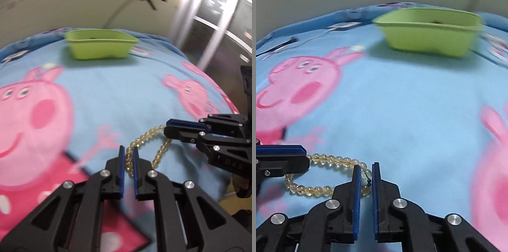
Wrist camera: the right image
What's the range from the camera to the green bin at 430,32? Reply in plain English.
Maybe 21.2 cm.
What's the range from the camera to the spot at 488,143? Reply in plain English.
Maybe 13.0 cm.
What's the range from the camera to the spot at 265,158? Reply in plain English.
Maybe 11.4 cm.
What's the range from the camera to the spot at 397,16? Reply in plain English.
Maybe 31.2 cm.
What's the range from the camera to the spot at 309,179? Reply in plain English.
Maybe 13.5 cm.
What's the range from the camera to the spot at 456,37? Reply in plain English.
Maybe 20.1 cm.
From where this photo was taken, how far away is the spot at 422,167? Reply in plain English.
Approximately 12.9 cm.
